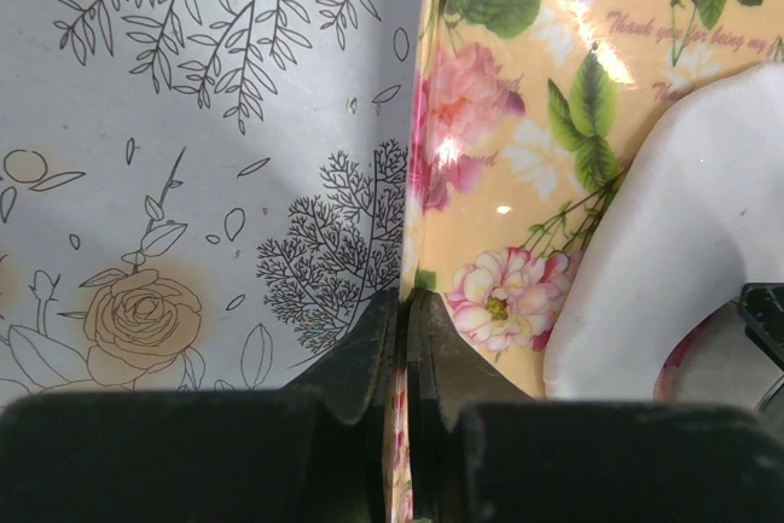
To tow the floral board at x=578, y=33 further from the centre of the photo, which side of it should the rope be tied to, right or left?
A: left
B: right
B

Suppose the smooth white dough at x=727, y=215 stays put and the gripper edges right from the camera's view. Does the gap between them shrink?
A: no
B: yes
B

